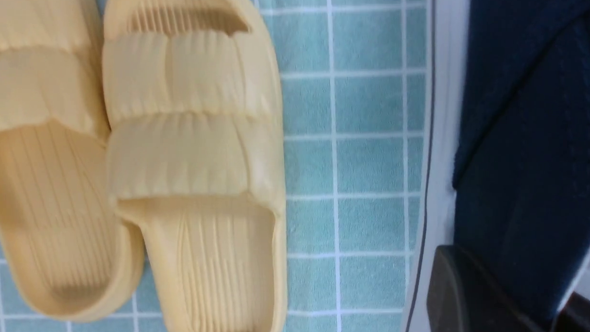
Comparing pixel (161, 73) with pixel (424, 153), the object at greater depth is pixel (424, 153).
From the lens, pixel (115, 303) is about two hundred eighty millimetres away.
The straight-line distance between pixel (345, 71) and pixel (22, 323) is two hundred eighty-seven millimetres.
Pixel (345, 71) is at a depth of two hundred eighty-four millimetres.
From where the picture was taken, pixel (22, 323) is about three hundred eleven millimetres away.
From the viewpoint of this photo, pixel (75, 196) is two hundred eighty-five millimetres away.
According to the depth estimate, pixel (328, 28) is two hundred eighty-two millimetres from the camera.
